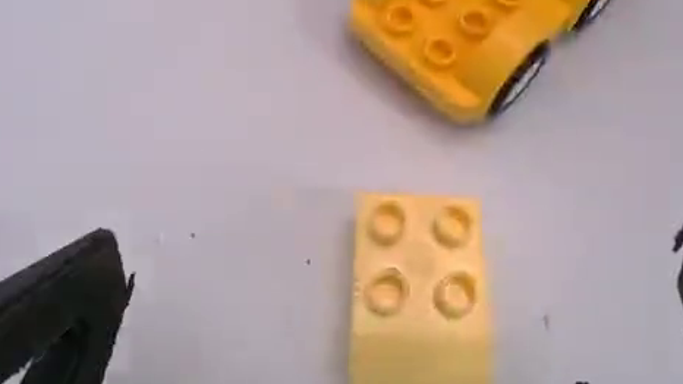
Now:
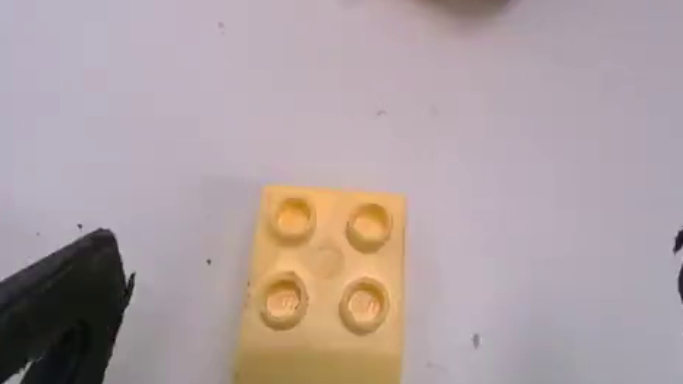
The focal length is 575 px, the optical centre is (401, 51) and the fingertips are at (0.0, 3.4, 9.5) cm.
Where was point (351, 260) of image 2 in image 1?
[441, 256]
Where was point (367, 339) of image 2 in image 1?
[461, 323]
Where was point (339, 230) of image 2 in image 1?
[427, 231]
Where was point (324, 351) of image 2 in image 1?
[425, 334]
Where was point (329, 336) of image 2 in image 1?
[428, 321]
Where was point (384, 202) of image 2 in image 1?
[463, 205]
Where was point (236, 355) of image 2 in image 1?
[350, 340]
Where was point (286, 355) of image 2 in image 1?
[393, 339]
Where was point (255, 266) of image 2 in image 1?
[360, 263]
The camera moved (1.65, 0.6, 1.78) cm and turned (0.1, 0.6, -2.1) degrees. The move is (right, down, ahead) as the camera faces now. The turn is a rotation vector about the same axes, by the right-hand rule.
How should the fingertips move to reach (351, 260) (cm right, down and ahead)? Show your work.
Same point in image 1: (441, 256)
Lens distortion: small
Without the rotation = (441, 256) rotated by (-0.1, -0.6, 2.1) degrees = (427, 258)
Disparity in x = 427 - 351 = 76 px
Pixels from centre = 427 - 401 = 26 px
Depth = (focal length * move right - pixels from centre * move ahead) / disparity = (575 * 1.65 - 26 * 1.78) / 76 = (948.75 - 46.28) / 76 = 902.47 / 76 = 11.9 cm
Right of the camera = (x - centre x) * depth / focal length = (351 - 401) * 11.9 / 575 = -1.0 cm
Down from the camera = (y - centre y) * depth / focal length = (260 - 51) * 11.9 / 575 = 4.3 cm
From the fingertips = (right, down, depth) - fingertips = (-1.0, 4.3, 11.9) - (0.0, 3.4, 9.5) = (-1.0, 0.9, 2.4) cm
If I closed now, would that point be between the fingertips? no
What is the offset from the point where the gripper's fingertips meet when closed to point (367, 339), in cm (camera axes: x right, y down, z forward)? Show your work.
Same point in image 1: (461, 323)
Lens distortion: small
Without the rotation = (461, 323) rotated by (-0.1, -0.6, 2.1) degrees = (445, 326)
Disparity in x = 445 - 367 = 78 px
Pixels from centre = 445 - 401 = 44 px
Depth = (focal length * move right - pixels from centre * move ahead) / disparity = (575 * 1.65 - 44 * 1.78) / 78 = (948.75 - 78.32) / 78 = 870.43 / 78 = 11.2 cm
Right of the camera = (x - centre x) * depth / focal length = (367 - 401) * 11.2 / 575 = -0.7 cm
Down from the camera = (y - centre y) * depth / focal length = (339 - 51) * 11.2 / 575 = 5.6 cm
From the fingertips = (right, down, depth) - fingertips = (-0.7, 5.6, 11.2) - (0.0, 3.4, 9.5) = (-0.7, 2.2, 1.7) cm
If I closed now, would that point be between the fingertips? no
